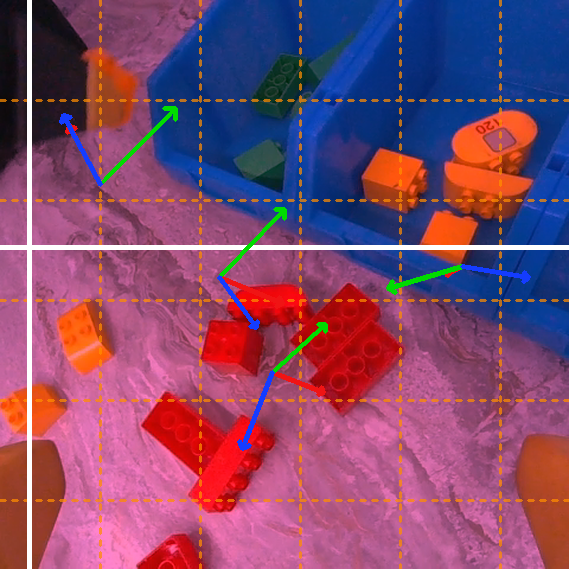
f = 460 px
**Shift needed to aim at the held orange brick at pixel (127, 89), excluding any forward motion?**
Left by 9.7 cm, then up by 6.0 cm

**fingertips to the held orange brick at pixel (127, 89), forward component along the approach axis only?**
23.7 cm

